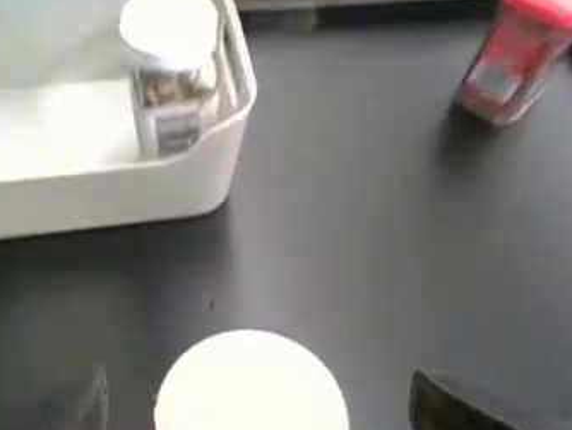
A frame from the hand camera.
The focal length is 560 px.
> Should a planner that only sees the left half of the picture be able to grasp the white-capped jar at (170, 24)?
Yes
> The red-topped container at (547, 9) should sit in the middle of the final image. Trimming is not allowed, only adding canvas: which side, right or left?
Right
